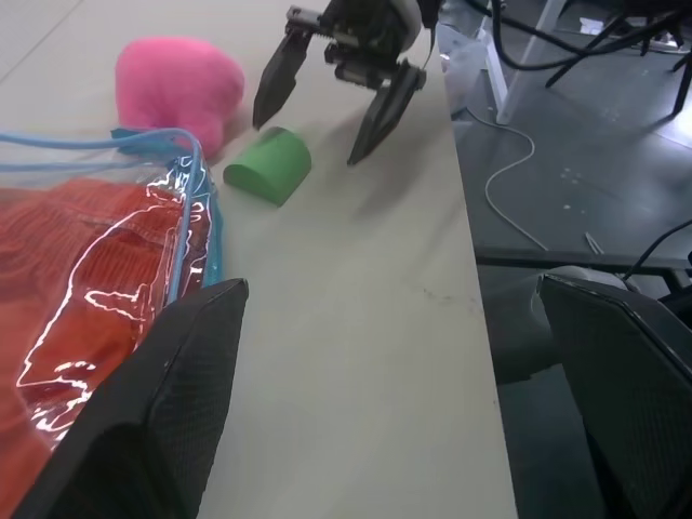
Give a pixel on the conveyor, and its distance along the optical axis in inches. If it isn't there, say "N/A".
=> N/A
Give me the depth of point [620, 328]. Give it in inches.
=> 2.9
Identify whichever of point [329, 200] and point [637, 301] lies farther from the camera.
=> point [329, 200]
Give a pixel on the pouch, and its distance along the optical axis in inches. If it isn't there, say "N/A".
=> [207, 231], 10.0 inches
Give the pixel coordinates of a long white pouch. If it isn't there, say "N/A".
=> N/A
